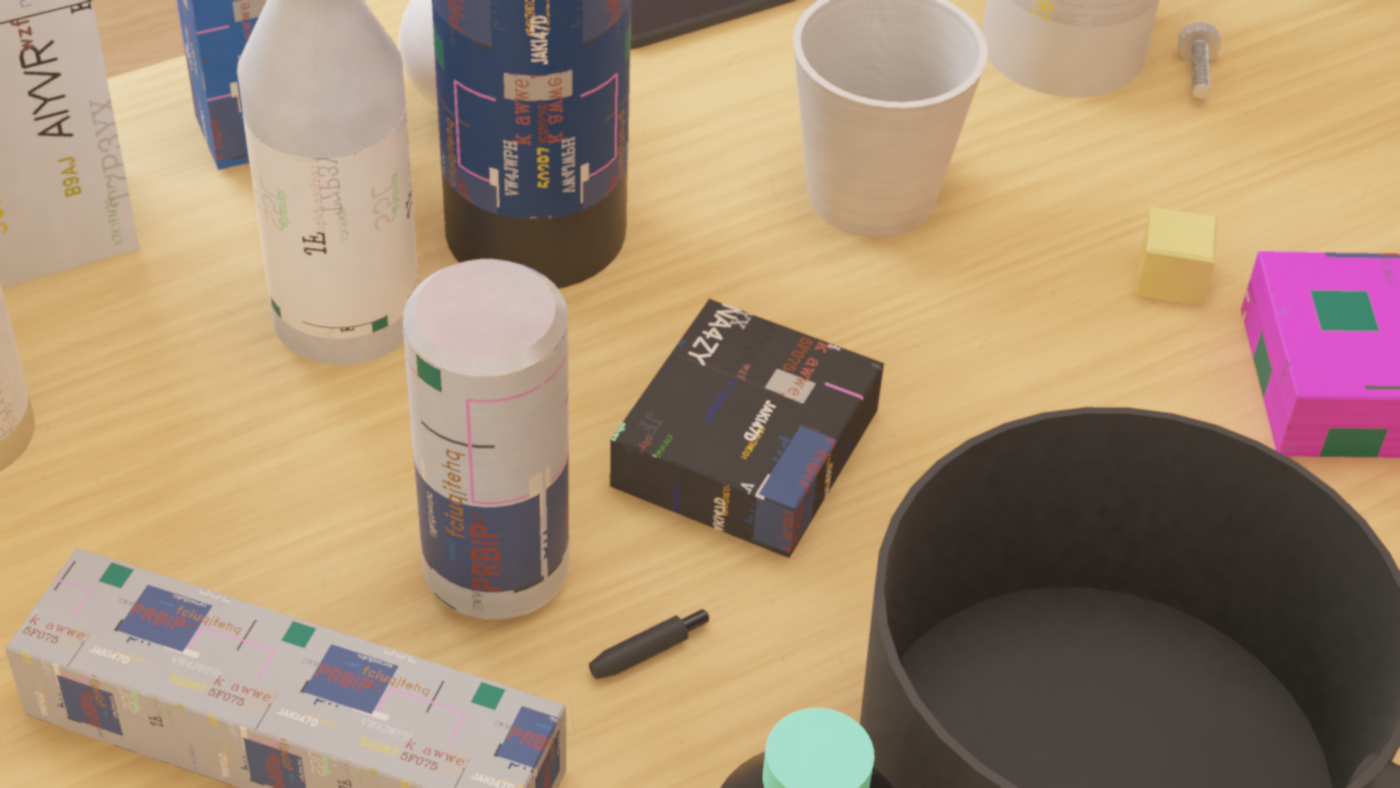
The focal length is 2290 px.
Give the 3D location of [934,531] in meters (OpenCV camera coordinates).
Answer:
(0.079, 0.046, 0.773)

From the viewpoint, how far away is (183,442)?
0.87 meters

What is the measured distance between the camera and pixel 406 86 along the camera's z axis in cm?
101.8

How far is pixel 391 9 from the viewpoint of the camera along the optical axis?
1.05 metres

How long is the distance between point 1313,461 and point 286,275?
40.1 centimetres

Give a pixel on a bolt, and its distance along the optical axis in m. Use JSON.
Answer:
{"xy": [1199, 53], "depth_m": 1.035}

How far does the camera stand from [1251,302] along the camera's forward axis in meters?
0.92

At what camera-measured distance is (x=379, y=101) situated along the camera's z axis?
0.82 meters

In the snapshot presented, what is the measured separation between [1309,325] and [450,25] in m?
0.35

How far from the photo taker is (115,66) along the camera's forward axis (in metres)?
2.12

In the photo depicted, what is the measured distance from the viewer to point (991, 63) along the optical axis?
1.04 m

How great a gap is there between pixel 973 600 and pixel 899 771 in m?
0.12

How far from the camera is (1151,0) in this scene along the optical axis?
3.306ft

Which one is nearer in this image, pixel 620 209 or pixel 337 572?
pixel 337 572

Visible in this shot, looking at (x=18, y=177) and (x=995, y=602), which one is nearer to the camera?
(x=995, y=602)

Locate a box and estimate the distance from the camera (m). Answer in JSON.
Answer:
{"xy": [266, 692], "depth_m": 0.746}

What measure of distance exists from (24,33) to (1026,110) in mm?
433

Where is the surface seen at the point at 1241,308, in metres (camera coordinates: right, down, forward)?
(0.222, -0.035, 0.939)

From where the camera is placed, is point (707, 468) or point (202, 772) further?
point (707, 468)
